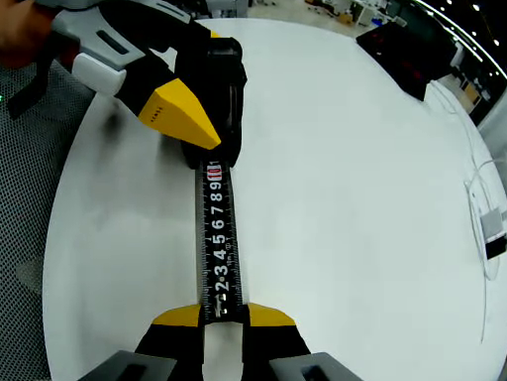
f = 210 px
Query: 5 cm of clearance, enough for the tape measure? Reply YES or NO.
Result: YES
